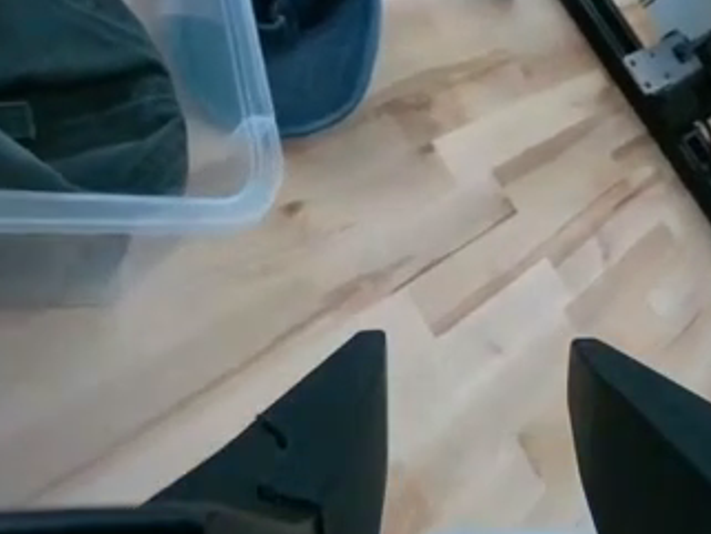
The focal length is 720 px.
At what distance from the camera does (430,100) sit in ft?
1.971

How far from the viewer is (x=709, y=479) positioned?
0.064 meters

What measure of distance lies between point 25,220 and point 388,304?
0.288 meters

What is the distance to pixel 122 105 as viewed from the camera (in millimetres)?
330

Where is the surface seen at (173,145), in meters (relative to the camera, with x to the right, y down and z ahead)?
(-0.079, -0.054, 0.324)

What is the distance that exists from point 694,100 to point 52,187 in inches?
27.62

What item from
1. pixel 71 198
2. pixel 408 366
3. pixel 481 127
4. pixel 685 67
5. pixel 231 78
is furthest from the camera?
pixel 685 67

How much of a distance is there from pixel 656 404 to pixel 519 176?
1.854 feet

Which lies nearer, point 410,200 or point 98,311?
point 98,311

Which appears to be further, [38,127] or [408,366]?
[408,366]

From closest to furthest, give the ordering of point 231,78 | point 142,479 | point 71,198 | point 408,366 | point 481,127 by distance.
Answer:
1. point 71,198
2. point 231,78
3. point 142,479
4. point 408,366
5. point 481,127

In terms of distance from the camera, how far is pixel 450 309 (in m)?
0.522

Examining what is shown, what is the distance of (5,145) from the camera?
0.240 meters

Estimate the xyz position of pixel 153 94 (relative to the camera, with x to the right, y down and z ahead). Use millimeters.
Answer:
(-90, -78, 331)

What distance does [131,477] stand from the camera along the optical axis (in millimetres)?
370

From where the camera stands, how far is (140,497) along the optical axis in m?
0.369

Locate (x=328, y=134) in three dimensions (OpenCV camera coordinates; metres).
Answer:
(-0.018, -0.098, 0.528)

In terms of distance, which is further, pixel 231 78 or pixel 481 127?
pixel 481 127

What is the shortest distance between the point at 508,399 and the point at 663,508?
45.5 centimetres

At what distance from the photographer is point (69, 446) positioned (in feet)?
1.186

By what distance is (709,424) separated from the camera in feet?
0.241

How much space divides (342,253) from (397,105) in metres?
0.156

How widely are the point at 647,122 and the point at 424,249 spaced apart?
0.396 metres
